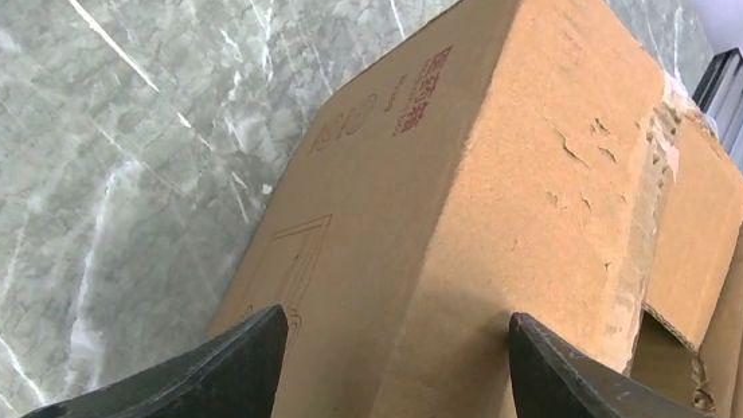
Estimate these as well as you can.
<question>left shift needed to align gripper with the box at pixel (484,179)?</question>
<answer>No</answer>
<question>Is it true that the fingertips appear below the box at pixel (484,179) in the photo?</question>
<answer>Yes.</answer>
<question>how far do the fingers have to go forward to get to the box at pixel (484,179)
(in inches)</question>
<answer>Approximately 1.2 inches.</answer>
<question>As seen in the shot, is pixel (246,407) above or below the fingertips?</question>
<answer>Below.</answer>
